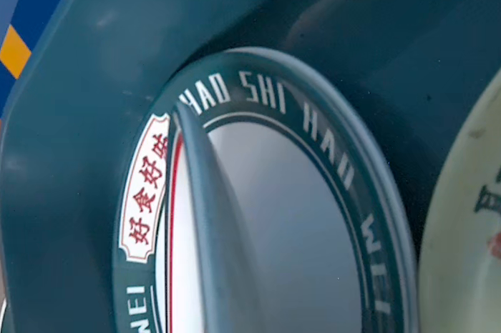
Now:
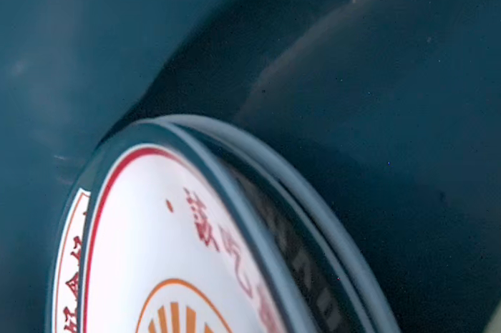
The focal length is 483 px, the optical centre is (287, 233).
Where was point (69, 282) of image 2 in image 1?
[136, 196]
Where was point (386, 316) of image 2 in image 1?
[384, 168]
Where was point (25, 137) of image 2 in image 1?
[115, 68]
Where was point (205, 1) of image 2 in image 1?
out of view
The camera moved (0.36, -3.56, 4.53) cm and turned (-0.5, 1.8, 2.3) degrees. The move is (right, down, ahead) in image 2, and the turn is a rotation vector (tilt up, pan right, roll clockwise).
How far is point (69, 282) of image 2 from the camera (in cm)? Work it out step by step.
In image 1: (136, 196)
Lens distortion: small
Corrected for the turn = (136, 196) rotated by (0.5, -1.8, -2.3) degrees = (118, 198)
Disparity in y = 198 - 282 = -84 px
Pixels from centre = 198 - 233 = -35 px
Depth = (focal length × move down - pixels from centre × move ahead) / disparity = (483 × (-3.56) - (-35) × 4.53) / (-84) = (-1719.48 - (-158.55)) / (-84) = -1560.93 / (-84) = 18.6 cm
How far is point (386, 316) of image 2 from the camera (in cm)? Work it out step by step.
In image 1: (384, 168)
Lens distortion: small, but non-square pixels can throw off triangulation
Depth ≈ 9.6 cm
